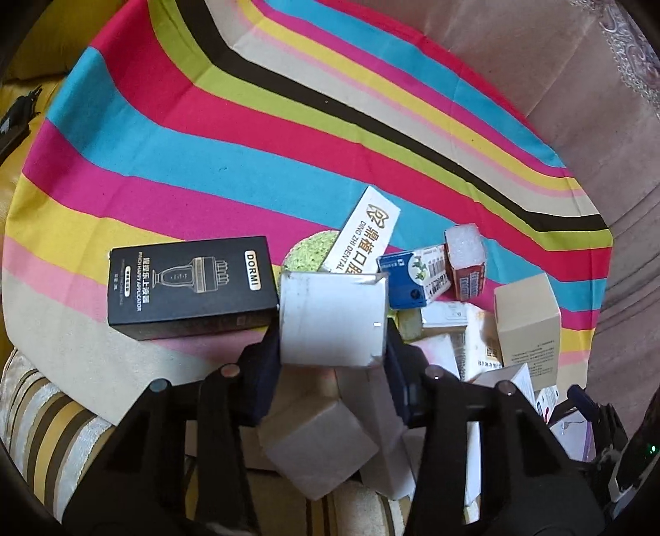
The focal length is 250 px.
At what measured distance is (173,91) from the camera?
173 millimetres

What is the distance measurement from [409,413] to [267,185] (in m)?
0.179

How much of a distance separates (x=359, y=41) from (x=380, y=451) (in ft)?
1.745

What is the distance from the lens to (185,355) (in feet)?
0.373

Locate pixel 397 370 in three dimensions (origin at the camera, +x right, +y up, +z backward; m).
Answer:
(0.022, -0.039, -0.081)

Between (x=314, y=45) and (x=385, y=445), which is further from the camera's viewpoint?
(x=314, y=45)

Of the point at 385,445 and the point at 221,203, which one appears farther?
the point at 221,203

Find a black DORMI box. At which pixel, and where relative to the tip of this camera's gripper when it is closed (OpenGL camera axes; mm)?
[190,285], offset (-62, 23, 33)

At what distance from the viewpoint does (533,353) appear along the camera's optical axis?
0.136m

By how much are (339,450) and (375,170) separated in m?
0.245

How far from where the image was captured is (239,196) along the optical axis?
6.88 inches

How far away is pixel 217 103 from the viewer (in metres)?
0.203

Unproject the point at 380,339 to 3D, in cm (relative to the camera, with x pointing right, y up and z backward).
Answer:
(1.9, -3.3, -10.0)

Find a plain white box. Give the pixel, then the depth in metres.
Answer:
(332, 318), 0.101 metres

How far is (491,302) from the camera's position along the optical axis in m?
0.229

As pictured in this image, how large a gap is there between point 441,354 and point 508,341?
2.39 inches

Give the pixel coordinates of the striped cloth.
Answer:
[248, 136]

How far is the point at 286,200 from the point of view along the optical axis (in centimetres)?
18.9

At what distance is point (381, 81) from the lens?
0.350 meters

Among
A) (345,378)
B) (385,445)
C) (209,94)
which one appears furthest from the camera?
(209,94)
